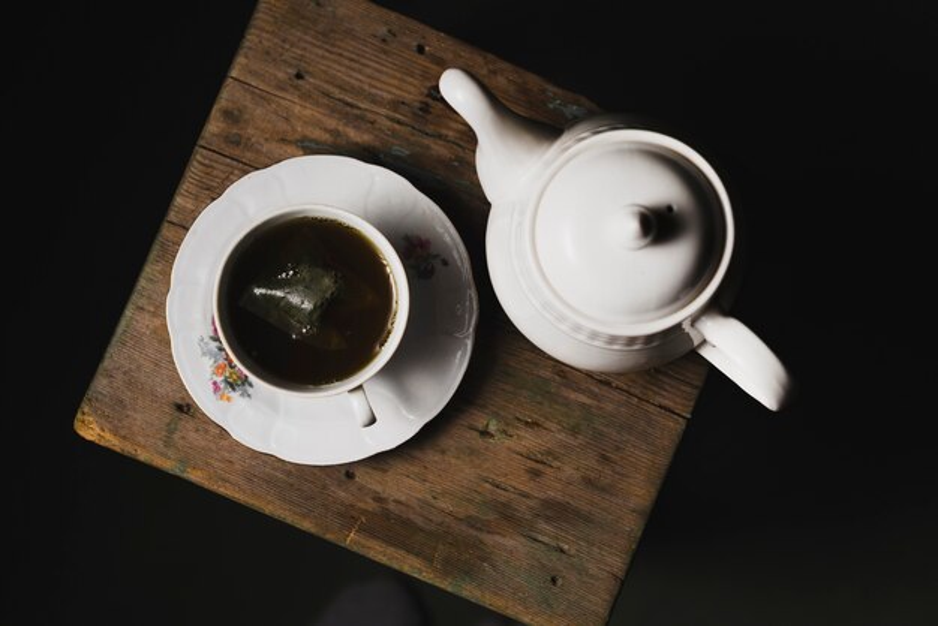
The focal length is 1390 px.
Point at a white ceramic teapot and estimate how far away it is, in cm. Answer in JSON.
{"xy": [610, 243], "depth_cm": 58.8}
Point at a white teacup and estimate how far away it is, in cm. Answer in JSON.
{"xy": [394, 316], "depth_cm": 69.9}
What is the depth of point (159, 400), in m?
0.750
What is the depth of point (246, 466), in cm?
75.1
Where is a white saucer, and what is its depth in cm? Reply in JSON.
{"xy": [406, 369], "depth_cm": 72.0}
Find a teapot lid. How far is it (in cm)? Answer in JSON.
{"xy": [630, 229], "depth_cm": 57.1}
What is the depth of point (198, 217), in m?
0.723
